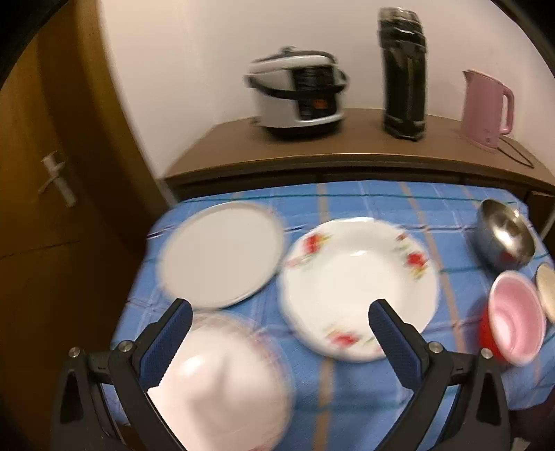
**Question:** Do you think the point at column 234, row 345 or the point at column 363, row 368 is closer to the camera?
**Answer:** the point at column 363, row 368

**Question:** If I'm looking through this camera, how far away is the point at column 153, row 166?
**Answer:** 423 millimetres

**Question:** Determine whether the point at column 384, row 299 is located at a distance greater than 190 millimetres from the camera. Write 1 for yes and 0 for no.
**Answer:** 0

**Question:** Give the depth of the point at column 164, row 119 relative to the camera.
**Answer:** 432 millimetres

